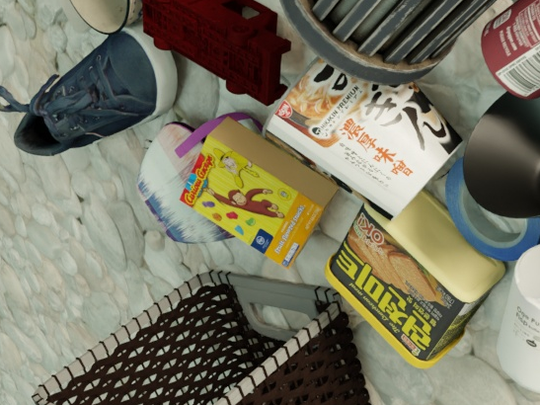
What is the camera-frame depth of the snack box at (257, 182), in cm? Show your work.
Edge pixels: (182, 142), (313, 230)
Actual size parallel to the image plane ≈ 15.0 cm
Size in the image = √((313 - 182)² + (230 - 142)²) = 158 px
Focal length ≈ 910 px
Depth = focal length × actual size / size in the image = 910 × 15.0 / 158 = 86.4 cm
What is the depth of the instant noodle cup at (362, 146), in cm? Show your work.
Edge pixels: (296, 81), (438, 173)
Actual size parallel to the image plane ≈ 13.4 cm
Size in the image = √((438 - 296)² + (173 - 81)²) = 169 px
Depth = focal length × actual size / size in the image = 910 × 13.4 / 169 = 72.2 cm
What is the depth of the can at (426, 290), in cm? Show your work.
Edge pixels: (355, 216), (467, 324)
Actual size parallel to the image plane ≈ 13.4 cm
Size in the image = √((467 - 355)² + (324 - 216)²) = 156 px
Depth = focal length × actual size / size in the image = 910 × 13.4 / 156 = 78.2 cm
